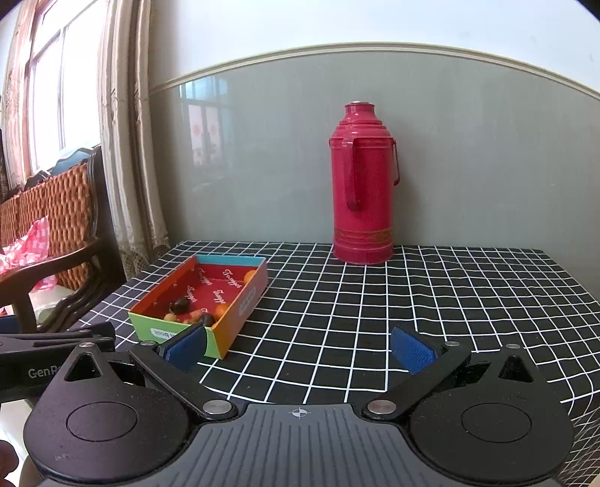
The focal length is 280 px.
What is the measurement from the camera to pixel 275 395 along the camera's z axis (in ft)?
0.996

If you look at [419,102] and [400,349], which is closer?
[400,349]

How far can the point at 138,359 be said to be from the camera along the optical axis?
0.237 ft

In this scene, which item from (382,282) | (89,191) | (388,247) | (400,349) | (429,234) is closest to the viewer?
(400,349)

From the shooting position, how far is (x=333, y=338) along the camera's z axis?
398 mm

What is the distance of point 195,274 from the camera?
0.565 m

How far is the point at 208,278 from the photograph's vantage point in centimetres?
58.6

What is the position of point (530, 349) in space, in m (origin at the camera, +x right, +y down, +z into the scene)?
(0.346, 0.135, 0.299)

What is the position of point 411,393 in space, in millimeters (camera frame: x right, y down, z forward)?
(28, 33, 60)

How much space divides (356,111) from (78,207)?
0.968 meters

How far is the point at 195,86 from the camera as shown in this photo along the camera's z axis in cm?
69.0

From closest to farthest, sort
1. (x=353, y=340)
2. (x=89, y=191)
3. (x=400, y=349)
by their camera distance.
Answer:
(x=400, y=349)
(x=353, y=340)
(x=89, y=191)

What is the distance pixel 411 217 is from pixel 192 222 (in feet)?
2.176

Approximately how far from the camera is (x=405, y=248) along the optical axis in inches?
26.88

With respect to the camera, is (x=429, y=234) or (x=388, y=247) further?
(x=429, y=234)

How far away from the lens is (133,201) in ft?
2.392

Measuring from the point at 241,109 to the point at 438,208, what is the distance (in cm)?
59.6

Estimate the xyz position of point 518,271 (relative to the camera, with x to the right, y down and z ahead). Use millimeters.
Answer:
(514, 28, 512)

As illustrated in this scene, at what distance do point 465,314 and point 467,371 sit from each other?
0.411 meters

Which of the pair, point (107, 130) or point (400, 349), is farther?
point (107, 130)

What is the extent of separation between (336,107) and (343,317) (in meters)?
0.516

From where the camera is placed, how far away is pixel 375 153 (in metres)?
0.525

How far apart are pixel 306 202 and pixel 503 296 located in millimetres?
537
